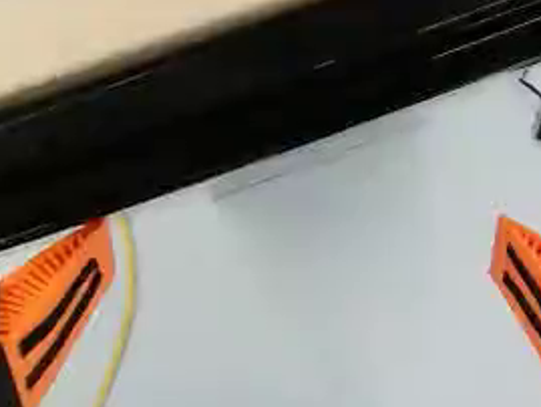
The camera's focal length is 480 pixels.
Query: How far into the scene is point <188, 103>, counting from the camera (mm)? A rough figure will do.
Result: 157 millimeters
Query: What is the direct line distance between point <503, 333> and point <264, 361> (mm)? A rough figure will do.
Result: 456 millimeters
Query: At what distance from the camera does point <268, 301> appear (mm)? A rough figure will do.
Result: 944 millimeters
Query: Please report the distance between the lens and point <503, 333>. I need it in mm. A rough figure will do.
Result: 941 millimeters
Query: Can you tell if point <264, 361> is closer to the camera than point <433, 77>?
Result: No
Query: Please tell me the depth of point <501, 210> as seen from the camera. I need it in mm. A rough figure will do.
Result: 929 millimeters
Query: Depth to point <521, 91>, please. I need it in mm. A rough figure will do.
Result: 916 millimeters
